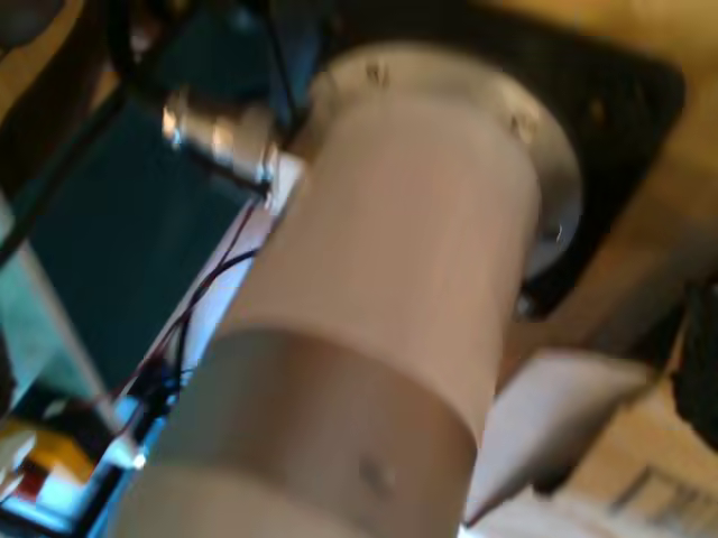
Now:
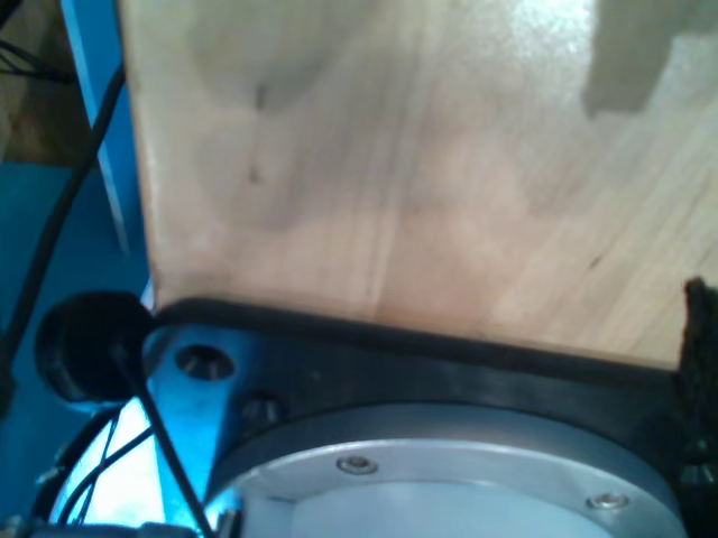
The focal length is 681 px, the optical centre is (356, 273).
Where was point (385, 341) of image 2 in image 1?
out of view
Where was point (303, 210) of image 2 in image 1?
out of view
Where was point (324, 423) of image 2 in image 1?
[367, 46]
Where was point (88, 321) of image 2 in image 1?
out of view
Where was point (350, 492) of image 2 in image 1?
[377, 96]
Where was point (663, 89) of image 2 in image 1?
out of view
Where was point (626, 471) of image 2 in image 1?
[539, 99]
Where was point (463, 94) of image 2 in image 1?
out of view
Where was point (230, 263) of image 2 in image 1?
out of view
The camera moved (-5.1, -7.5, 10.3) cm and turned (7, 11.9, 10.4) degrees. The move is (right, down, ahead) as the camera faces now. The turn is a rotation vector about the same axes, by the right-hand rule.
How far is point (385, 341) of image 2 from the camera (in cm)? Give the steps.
In image 1: out of view, so can't triangulate
Estimated depth ≈ 12.9 cm
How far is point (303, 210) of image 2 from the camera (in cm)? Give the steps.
In image 1: out of view, so can't triangulate
Estimated depth ≈ 11.1 cm
